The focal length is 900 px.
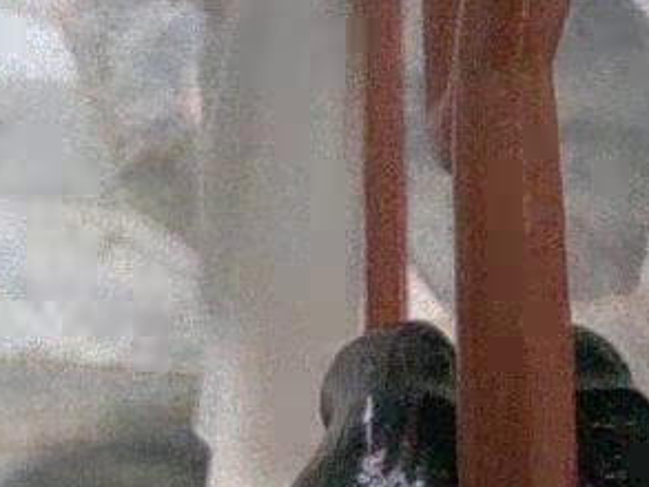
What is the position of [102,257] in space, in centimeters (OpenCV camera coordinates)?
(-19.1, 1.4, 79.1)

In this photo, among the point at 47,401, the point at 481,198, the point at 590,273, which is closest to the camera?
the point at 481,198

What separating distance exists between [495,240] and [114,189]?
788mm

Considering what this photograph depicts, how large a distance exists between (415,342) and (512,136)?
1.9cm

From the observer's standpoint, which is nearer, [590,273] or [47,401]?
[47,401]

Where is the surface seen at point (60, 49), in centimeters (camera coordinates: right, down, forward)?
(-25.0, -18.3, 88.9)

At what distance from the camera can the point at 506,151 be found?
0.216 feet

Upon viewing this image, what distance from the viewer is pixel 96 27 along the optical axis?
2.978 ft

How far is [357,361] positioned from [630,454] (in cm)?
2.3

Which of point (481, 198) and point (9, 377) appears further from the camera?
point (9, 377)

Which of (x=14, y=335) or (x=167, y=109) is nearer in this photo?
(x=14, y=335)

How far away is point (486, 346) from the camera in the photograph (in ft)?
0.21

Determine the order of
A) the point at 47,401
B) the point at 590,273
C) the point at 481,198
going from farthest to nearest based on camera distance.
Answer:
the point at 590,273
the point at 47,401
the point at 481,198

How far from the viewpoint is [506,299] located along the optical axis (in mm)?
63

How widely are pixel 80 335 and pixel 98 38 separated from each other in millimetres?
313

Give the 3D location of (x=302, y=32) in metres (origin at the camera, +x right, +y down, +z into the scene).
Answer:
(-0.004, -0.042, 0.185)

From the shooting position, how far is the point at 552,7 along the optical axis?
6.7 cm

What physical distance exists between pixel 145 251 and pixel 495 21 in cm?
75.3

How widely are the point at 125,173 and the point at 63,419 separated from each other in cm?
23.8

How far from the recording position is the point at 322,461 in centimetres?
6.5

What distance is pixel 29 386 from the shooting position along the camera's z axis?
0.72 metres

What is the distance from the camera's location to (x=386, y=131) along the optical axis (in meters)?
0.18

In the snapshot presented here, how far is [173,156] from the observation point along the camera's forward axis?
0.85 m
